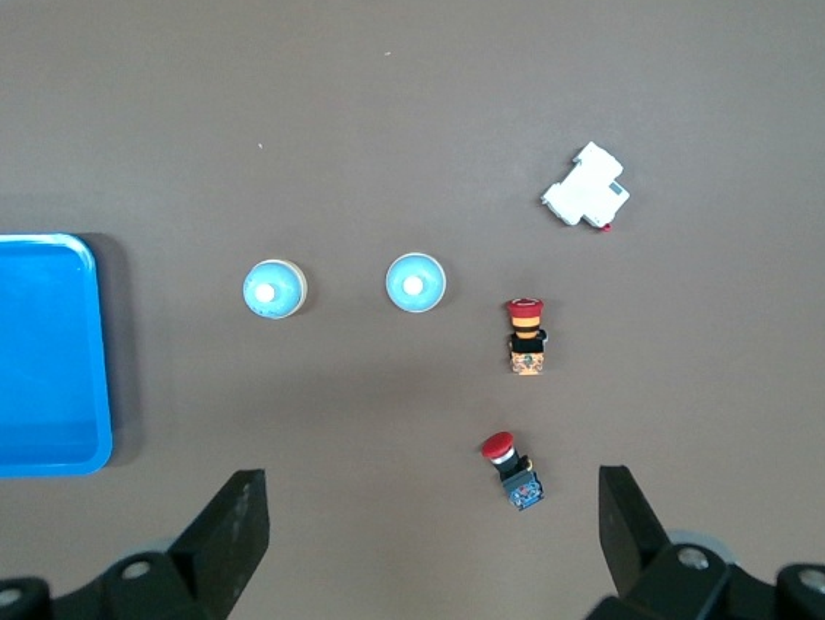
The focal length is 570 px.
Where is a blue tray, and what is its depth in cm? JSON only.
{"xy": [56, 434], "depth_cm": 63.5}
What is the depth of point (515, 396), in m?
0.627
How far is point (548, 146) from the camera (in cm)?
59.9
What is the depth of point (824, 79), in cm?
58.7
